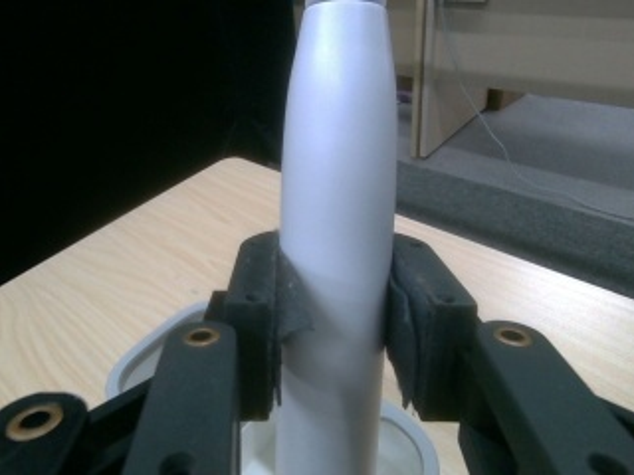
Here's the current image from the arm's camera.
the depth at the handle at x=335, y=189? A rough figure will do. Approx. 86 mm
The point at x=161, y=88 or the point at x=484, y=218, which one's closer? The point at x=161, y=88
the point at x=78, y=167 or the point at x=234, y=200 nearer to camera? The point at x=234, y=200
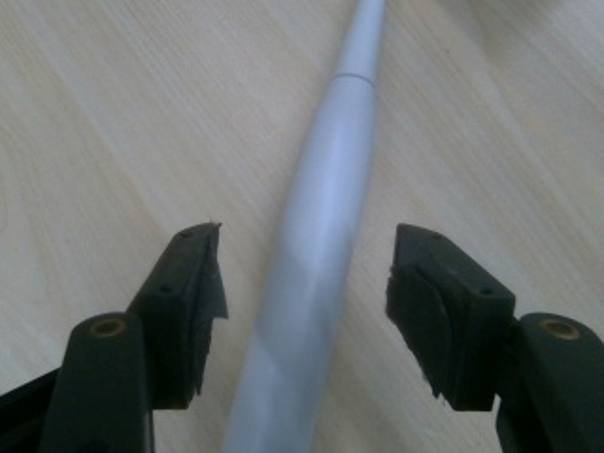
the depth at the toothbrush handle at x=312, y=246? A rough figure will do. Approx. 133 mm
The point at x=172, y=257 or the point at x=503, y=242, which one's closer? The point at x=172, y=257
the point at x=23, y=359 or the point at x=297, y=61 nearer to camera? The point at x=23, y=359
